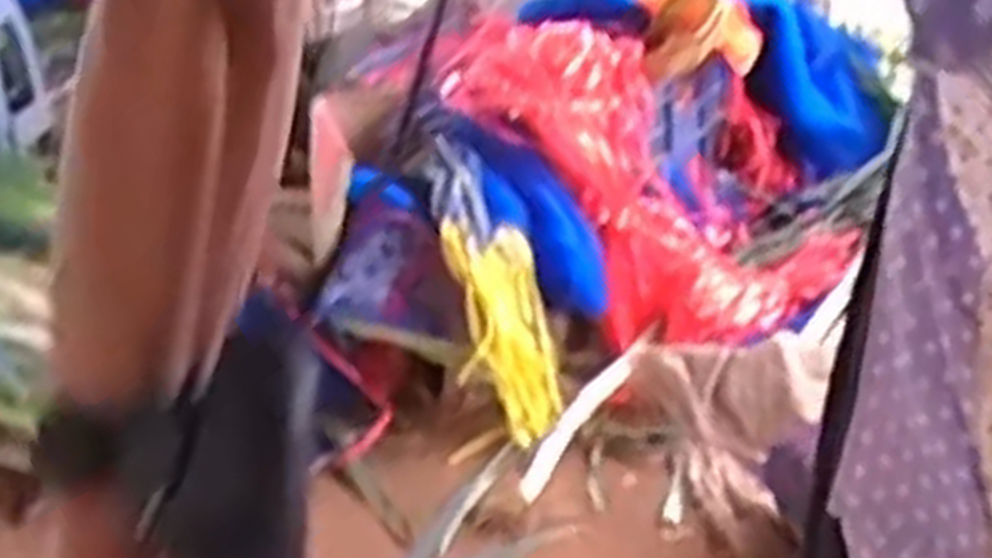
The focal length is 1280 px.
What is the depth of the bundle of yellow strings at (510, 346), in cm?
170.1
